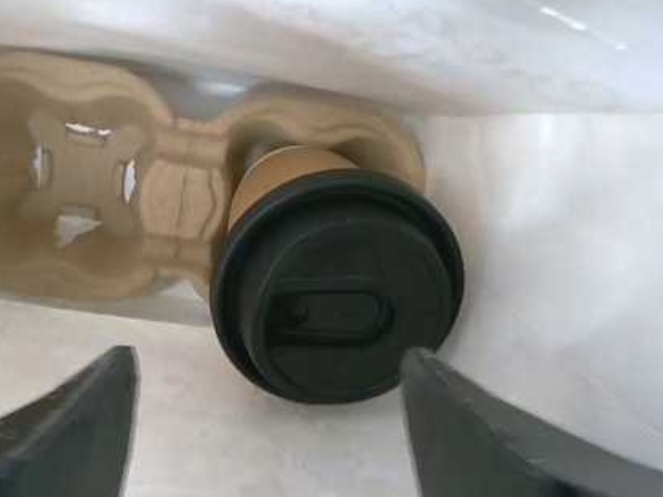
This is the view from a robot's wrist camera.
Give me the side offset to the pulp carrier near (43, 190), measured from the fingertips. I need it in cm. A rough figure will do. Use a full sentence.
The sideways correction needed to align the end effector with the pulp carrier near (43, 190) is 11cm left.
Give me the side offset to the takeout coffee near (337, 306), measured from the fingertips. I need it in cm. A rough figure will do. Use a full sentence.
The sideways correction needed to align the end effector with the takeout coffee near (337, 306) is 2cm right.
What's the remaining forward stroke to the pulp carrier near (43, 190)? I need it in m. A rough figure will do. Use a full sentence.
Looking down the gripper's axis, the fingertips are behind the pulp carrier near (43, 190) by 0.14m.
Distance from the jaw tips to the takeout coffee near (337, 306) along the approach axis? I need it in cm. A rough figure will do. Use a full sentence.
In the gripper's forward direction, the gap from the tips to the takeout coffee near (337, 306) measures 5cm.
